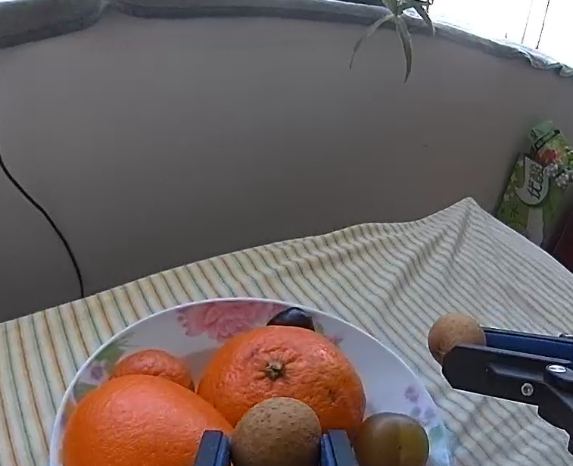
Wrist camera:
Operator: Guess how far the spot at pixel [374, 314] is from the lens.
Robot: 31.4 cm
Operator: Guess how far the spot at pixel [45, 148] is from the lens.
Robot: 37.7 cm
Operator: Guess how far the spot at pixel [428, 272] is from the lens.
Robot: 36.9 cm
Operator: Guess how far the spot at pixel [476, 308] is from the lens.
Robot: 34.0 cm
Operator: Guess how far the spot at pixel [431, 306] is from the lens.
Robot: 33.3 cm
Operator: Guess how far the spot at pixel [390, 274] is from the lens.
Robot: 35.4 cm
